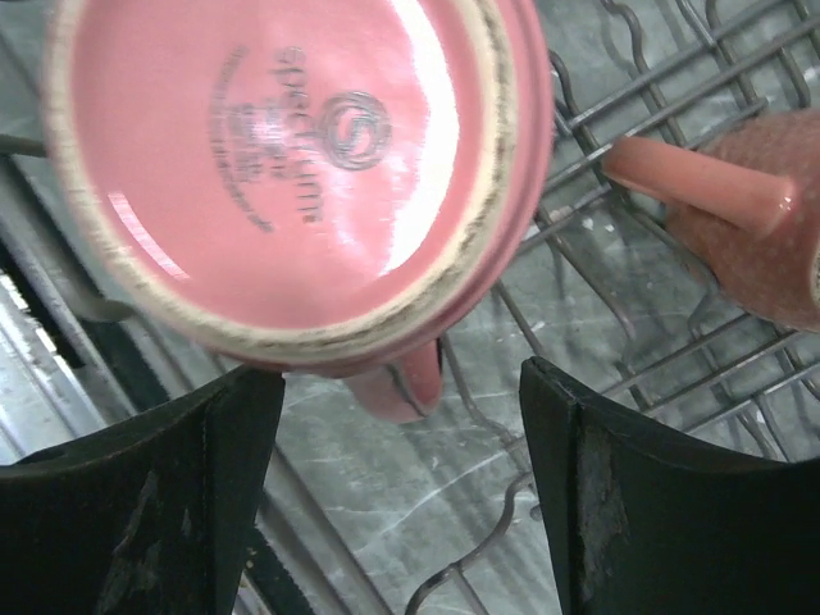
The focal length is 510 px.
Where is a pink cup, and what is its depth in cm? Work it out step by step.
Position in the image: (305, 178)
Edge pixels: (72, 210), (532, 210)
Apparent span = 532 − 72 = 460 px
Real span ≈ 7.6 cm
Depth = focal length × real span / apparent span = 510 × 7.6 / 460 = 8.4 cm
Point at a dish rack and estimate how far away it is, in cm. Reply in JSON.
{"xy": [675, 71], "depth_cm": 18.8}
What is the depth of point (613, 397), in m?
0.21
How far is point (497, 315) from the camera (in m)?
0.21
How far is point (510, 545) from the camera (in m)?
0.23
